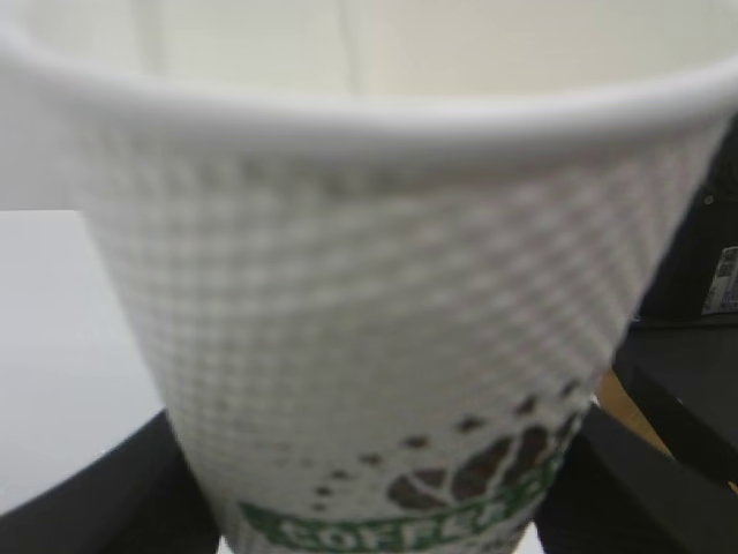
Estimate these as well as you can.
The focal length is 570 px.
Q: How far is the spot at (x=654, y=384) from where the picture was taken? Answer in millimetres. Leave out the unit.
A: 353
Q: How far is the spot at (x=325, y=483) from where the picture was taken? Answer in millimetres. Leave out the unit.
A: 67
Q: How far is the spot at (x=678, y=312) from where the picture was taken? Answer in millimetres. Leave out the unit.
A: 382
Q: How far is the spot at (x=2, y=343) from where the picture was taken? Answer in millimetres. Leave out the unit.
A: 403
Q: How far is the spot at (x=81, y=427) from where the picture was taken? Answer in millimetres. Leave out the unit.
A: 334
Q: How far is the spot at (x=355, y=451) from where the picture was taken? Answer in millimetres. Leave out the unit.
A: 64
Q: Taking 40 mm as the threshold, is the spot at (x=55, y=522) beyond it from the camera?
A: yes
Q: What's the as-the-crow-flies distance from the spot at (x=678, y=312) to the spot at (x=654, y=384)? Answer in millimetres. Leave out the unit.
A: 60
